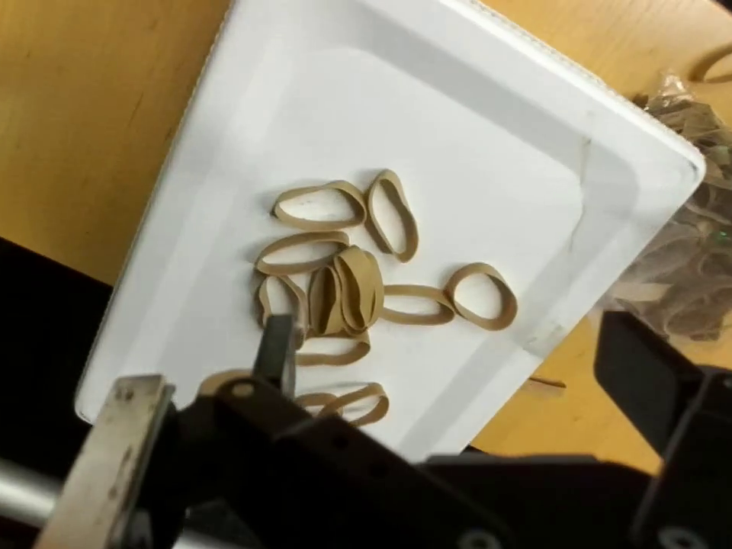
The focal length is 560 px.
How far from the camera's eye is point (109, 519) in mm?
79

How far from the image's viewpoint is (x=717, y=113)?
464 mm

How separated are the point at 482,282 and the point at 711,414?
0.247 meters

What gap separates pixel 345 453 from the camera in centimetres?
8.7

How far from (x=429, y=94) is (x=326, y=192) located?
0.252 feet

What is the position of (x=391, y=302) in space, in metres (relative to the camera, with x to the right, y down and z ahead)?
(0.016, 0.017, 0.352)

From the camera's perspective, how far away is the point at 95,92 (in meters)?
0.434

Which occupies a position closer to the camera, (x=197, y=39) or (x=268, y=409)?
(x=268, y=409)

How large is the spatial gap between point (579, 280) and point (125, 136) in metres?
0.362

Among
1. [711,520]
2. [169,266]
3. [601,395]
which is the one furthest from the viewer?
[601,395]

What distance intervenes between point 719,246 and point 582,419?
32.5 cm

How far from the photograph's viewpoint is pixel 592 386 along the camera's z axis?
1.956ft

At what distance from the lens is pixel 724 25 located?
43.3 centimetres

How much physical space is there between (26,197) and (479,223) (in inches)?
15.22

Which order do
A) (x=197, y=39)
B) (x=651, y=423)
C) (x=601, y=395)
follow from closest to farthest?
(x=651, y=423) → (x=197, y=39) → (x=601, y=395)

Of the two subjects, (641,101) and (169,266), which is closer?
(169,266)

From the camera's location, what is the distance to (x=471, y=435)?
40.4 centimetres

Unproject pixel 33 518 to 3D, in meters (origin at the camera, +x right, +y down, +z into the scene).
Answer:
(-0.254, 0.186, 0.419)

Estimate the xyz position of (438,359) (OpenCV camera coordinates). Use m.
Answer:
(0.048, 0.056, 0.373)

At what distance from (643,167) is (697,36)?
0.666 ft

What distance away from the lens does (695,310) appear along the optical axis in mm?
364

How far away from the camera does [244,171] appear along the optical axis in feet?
1.009

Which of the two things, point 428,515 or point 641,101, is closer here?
point 428,515
